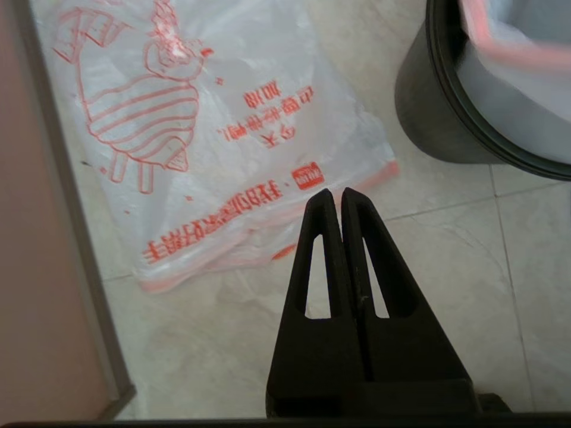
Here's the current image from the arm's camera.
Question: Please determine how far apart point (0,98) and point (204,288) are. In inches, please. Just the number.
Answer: 14.0

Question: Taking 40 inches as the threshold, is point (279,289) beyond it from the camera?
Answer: no

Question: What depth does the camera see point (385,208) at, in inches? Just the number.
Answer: 22.0

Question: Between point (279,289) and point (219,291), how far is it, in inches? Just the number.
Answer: 3.6

